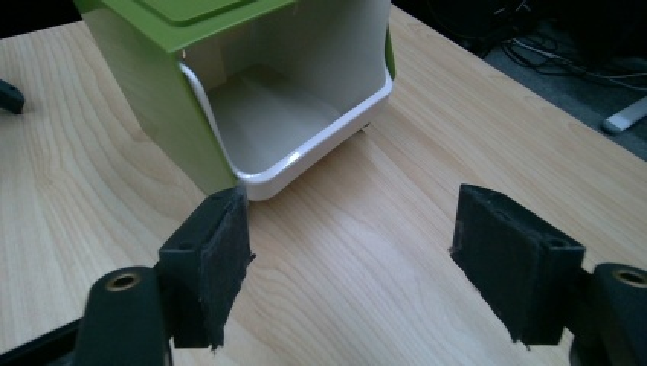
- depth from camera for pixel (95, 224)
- 22.4 centimeters.
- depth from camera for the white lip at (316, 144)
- 20.9 centimeters.
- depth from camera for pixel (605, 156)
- 29.0 centimeters.
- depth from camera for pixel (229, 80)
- 31.1 centimeters.
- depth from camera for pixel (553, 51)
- 149.2 centimeters.
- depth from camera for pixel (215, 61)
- 29.6 centimeters.
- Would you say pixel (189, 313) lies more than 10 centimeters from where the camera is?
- No.
